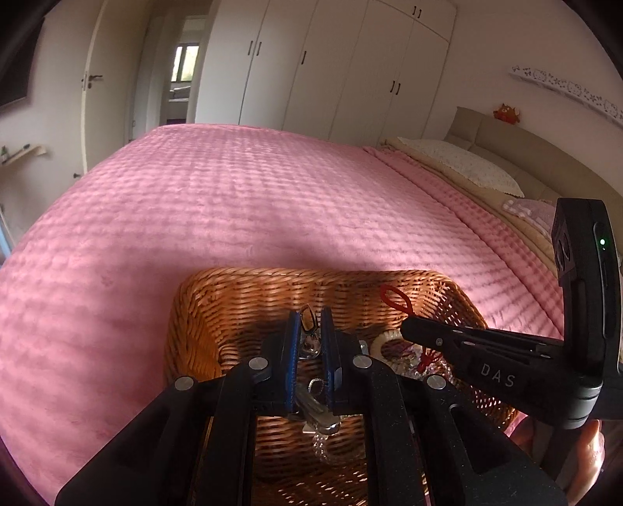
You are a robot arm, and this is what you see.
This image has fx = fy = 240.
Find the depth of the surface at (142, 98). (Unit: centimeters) The range from the camera to the surface at (142, 98) is 222.6 cm.
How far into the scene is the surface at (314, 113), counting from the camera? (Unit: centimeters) The surface at (314, 113) is at a depth of 171.7 cm.
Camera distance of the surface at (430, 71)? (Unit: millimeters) The depth of the surface at (430, 71) is 1570 mm.
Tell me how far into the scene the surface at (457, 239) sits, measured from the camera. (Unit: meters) The range from the camera to the surface at (457, 239) is 0.545 m.
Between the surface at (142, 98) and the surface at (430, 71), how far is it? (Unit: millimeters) The real-world distance between the surface at (430, 71) and the surface at (142, 98) is approximately 3682 mm.
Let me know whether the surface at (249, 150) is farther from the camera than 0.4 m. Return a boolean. True
